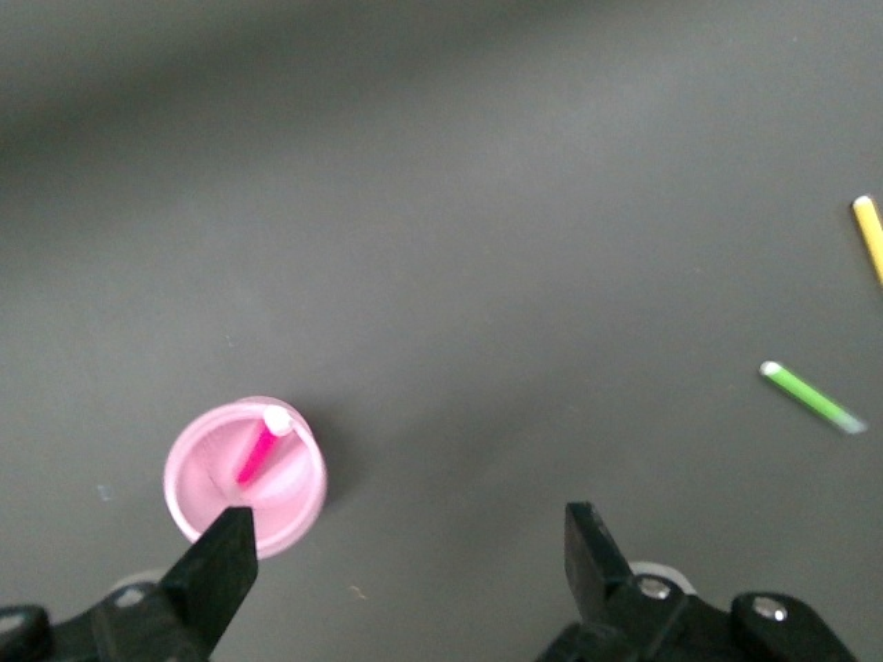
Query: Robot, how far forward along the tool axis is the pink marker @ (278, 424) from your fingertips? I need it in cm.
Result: Something like 20.6 cm.
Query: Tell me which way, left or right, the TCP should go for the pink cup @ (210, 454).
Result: left
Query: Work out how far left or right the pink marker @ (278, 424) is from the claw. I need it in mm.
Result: 107 mm left, approximately.
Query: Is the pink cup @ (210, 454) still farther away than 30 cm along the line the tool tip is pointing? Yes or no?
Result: No
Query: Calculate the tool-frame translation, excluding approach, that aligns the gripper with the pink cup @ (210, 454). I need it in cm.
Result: Go 15.0 cm left and 3.5 cm down.
